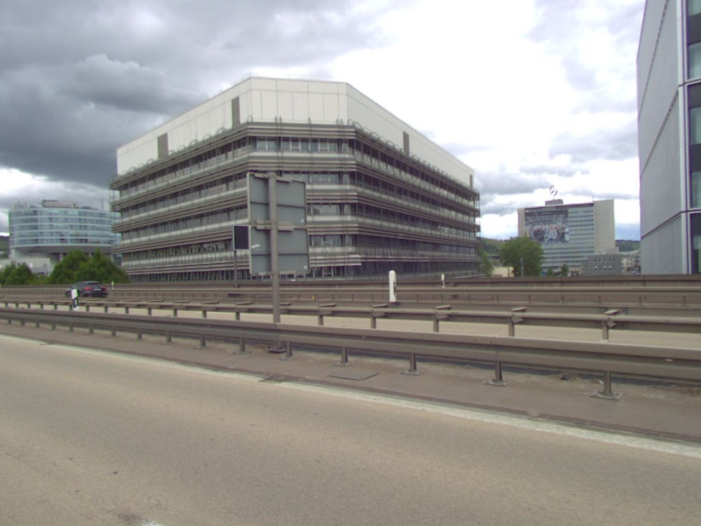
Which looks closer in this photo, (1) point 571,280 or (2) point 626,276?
(2) point 626,276

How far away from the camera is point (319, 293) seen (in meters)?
28.9

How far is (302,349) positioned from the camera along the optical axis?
10062 mm

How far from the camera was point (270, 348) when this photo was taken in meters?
10.5

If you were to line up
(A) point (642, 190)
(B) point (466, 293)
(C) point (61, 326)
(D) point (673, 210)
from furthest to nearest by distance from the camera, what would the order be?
(A) point (642, 190) > (D) point (673, 210) > (B) point (466, 293) > (C) point (61, 326)

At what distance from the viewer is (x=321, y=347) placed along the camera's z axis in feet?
32.5

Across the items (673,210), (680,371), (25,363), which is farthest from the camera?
(673,210)

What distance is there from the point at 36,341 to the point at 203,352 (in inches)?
268

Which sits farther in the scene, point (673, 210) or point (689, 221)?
point (673, 210)

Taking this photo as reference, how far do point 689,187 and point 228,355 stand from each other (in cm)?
3747

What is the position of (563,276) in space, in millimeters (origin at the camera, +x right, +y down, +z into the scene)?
(8381, 526, 21656)

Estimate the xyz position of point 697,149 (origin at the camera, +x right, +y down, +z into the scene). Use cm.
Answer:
(2327, -735, 3704)

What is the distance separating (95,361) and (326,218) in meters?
65.1

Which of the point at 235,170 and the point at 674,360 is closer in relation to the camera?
the point at 674,360

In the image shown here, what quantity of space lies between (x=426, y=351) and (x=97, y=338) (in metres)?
9.94

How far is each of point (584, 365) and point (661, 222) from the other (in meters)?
53.0

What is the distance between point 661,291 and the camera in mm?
18396

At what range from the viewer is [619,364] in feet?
18.8

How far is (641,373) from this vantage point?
6.53 metres

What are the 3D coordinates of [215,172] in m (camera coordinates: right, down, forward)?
(-19.64, -12.69, 79.41)

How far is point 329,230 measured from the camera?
7518cm

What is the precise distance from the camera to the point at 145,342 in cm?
1270

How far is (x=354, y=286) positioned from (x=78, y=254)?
60.3 m
